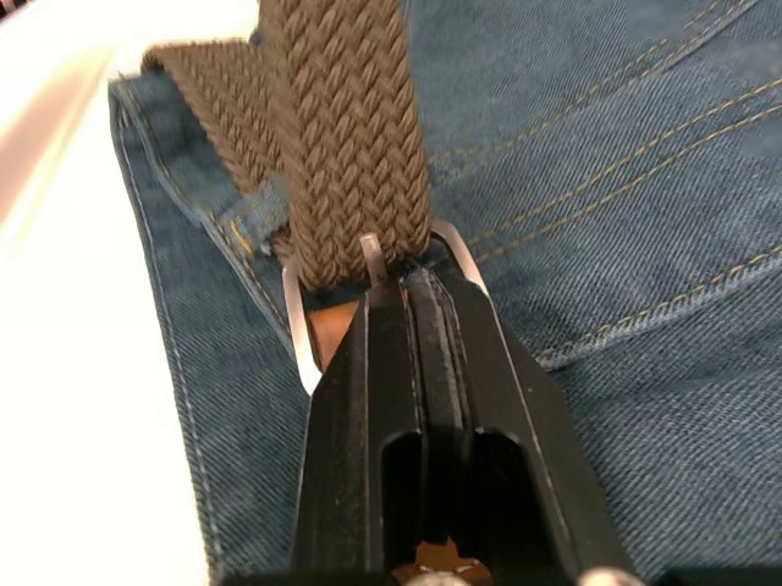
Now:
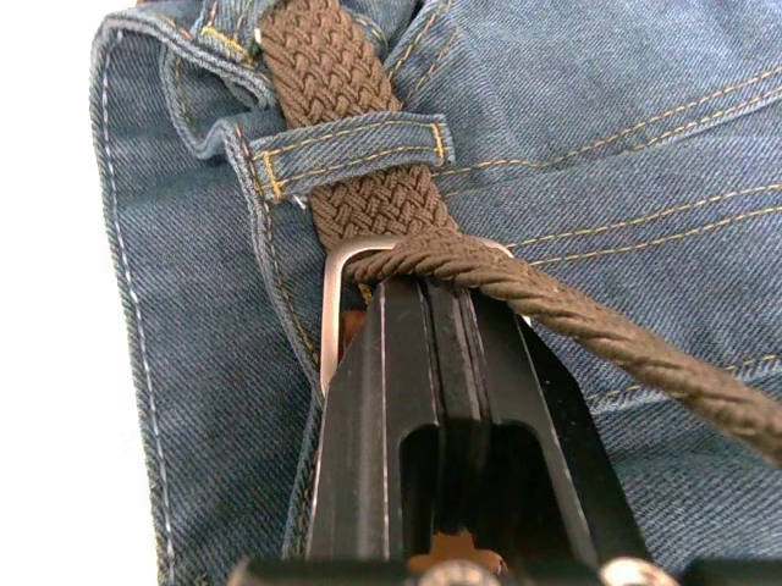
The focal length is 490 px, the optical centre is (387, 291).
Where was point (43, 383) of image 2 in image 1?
[127, 440]
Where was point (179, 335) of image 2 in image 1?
[208, 374]
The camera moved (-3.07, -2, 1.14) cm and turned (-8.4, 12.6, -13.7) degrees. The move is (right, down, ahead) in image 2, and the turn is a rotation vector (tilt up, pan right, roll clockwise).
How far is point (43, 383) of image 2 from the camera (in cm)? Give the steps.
Same point in image 1: (127, 440)
Lens distortion: small
Corrected for the turn = (127, 440) rotated by (8.4, -12.6, 13.7) degrees = (-47, 295)
Disparity in x = -47 - 43 = -90 px
Pixels from centre = -47 - 387 = -434 px
Depth = (focal length * move right - pixels from centre * move ahead) / disparity = (490 * (-3.07) - (-434) * 1.14) / (-90) = (-1504.3 - (-494.76)) / (-90) = -1009.54 / (-90) = 11.2 cm
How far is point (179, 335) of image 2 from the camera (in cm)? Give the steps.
Same point in image 1: (208, 374)
Lens distortion: small
Corrected for the turn = (208, 374) rotated by (8.4, -12.6, 13.7) degrees = (68, 244)
Disparity in x = 68 - 179 = -111 px
Pixels from centre = 68 - 387 = -319 px
Depth = (focal length * move right - pixels from centre * move ahead) / disparity = (490 * (-3.07) - (-319) * 1.14) / (-111) = (-1504.3 - (-363.66)) / (-111) = -1140.64 / (-111) = 10.3 cm
